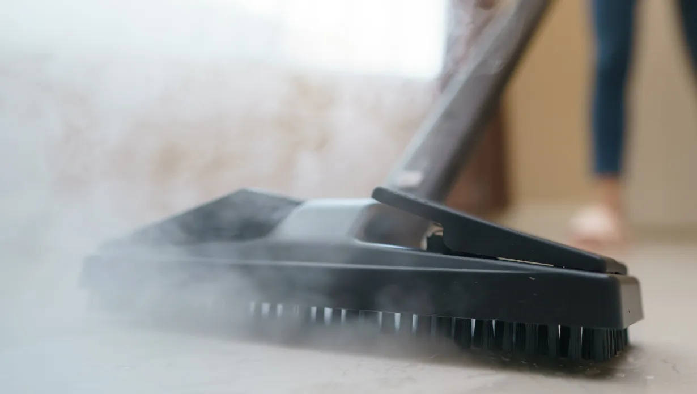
The point at (239, 289) sits 47 cm from the camera.
Between the point at (417, 273) and the bristle row near (441, 329), the distance is 3 cm.
distance from the point at (219, 114) to the point at (317, 148) is roughly 8 cm
Looking through the camera, the bristle row near (441, 329) is about 44 cm away.
Between the point at (317, 148) and the point at (417, 273), the lens is nearest to the point at (417, 273).
In this image, the depth of the point at (219, 114) is roughly 62 cm.
